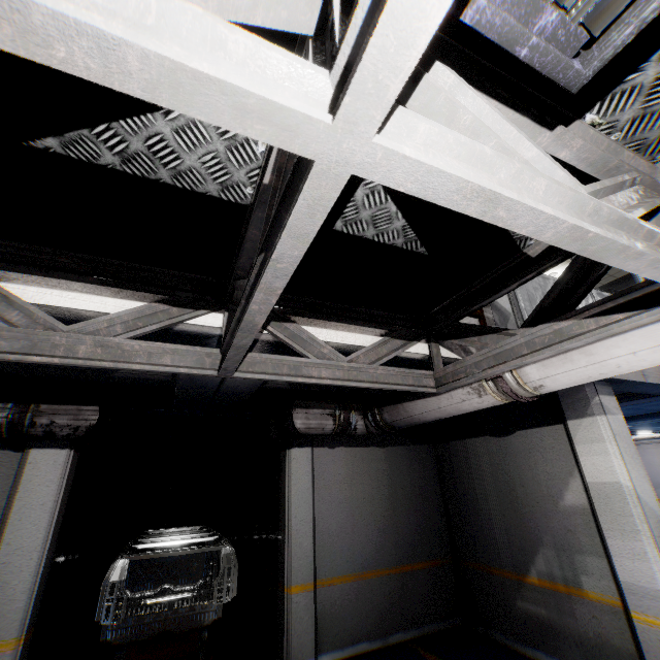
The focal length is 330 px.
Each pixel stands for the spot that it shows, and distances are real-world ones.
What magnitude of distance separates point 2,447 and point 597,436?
834 cm

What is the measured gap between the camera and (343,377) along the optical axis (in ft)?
9.34

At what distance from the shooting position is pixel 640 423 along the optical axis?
984 cm

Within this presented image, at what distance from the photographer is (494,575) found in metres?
5.93

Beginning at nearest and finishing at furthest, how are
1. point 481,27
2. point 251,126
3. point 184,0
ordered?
1. point 251,126
2. point 184,0
3. point 481,27

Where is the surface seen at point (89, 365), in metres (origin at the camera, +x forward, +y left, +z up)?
(2.09, 1.52, -0.22)

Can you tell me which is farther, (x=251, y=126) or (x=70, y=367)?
(x=70, y=367)

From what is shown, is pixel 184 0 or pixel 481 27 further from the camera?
pixel 481 27

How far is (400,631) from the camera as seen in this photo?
5.91 m

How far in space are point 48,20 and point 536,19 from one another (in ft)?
3.88

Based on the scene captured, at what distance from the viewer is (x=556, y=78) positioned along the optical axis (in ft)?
3.49

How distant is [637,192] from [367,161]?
1669mm

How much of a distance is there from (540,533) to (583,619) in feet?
3.44

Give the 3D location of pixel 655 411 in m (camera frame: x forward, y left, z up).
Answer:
(8.99, -8.87, -2.23)

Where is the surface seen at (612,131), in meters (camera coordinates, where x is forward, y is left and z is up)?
(1.65, -1.41, 0.99)

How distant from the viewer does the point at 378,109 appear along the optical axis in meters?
0.71

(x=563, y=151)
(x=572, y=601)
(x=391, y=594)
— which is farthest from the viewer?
(x=391, y=594)

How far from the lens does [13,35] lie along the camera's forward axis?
57 cm

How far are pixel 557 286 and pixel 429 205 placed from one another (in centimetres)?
107

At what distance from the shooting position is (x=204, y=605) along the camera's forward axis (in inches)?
228

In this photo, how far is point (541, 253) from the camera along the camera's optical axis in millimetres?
2408

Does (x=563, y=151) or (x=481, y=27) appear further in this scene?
(x=563, y=151)

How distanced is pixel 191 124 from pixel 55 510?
5588 millimetres
